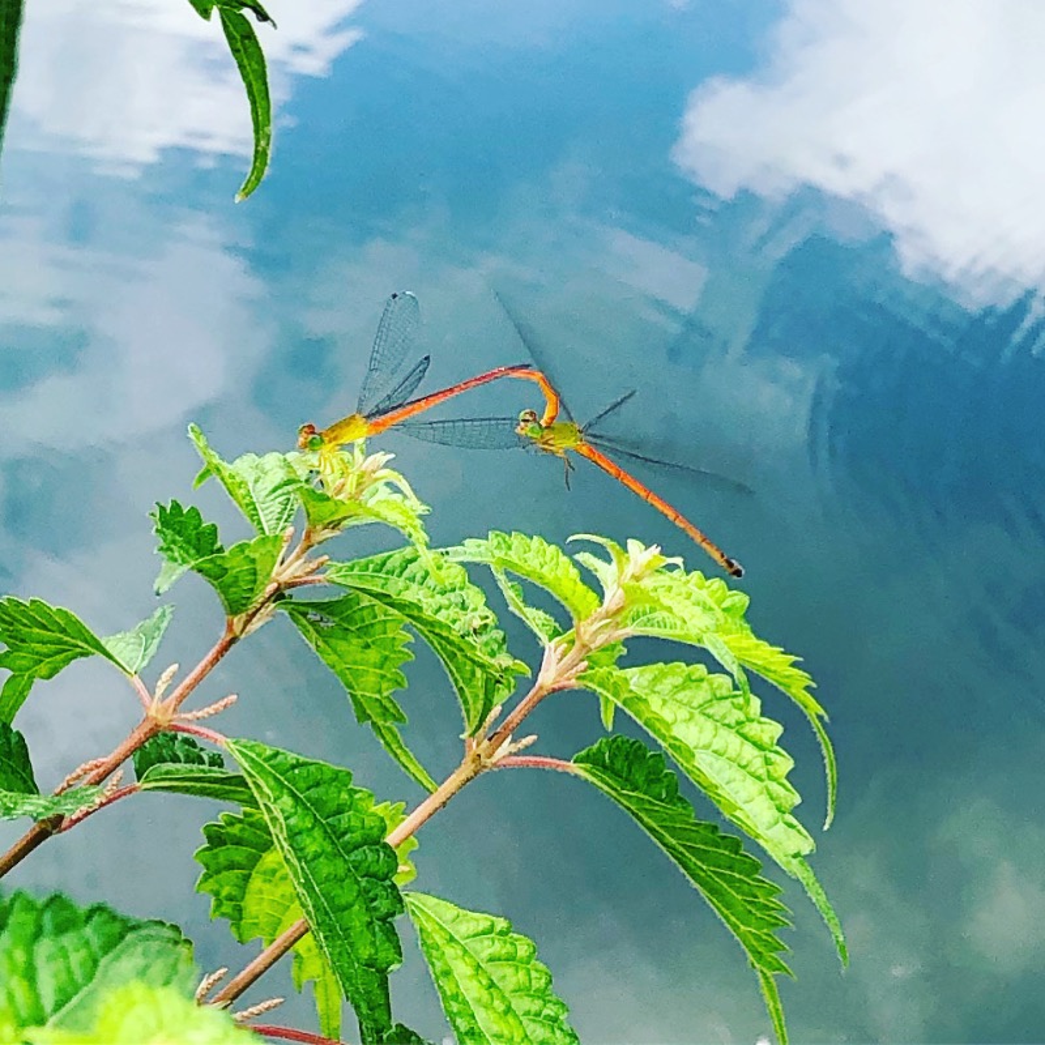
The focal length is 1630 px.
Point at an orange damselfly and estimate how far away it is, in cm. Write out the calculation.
Location: (581, 446)
Edges: (414, 422), (741, 566)
Span in the image = sqrt((741 - 414)**2 + (566 - 422)**2) = 357 px
Real span ~ 4.9 cm
Depth = focal length * real span / span in the image = 1630 * 4.9 / 357 = 22.4 cm
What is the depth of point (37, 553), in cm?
34.6
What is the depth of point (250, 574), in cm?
12.4
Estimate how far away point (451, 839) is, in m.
0.343
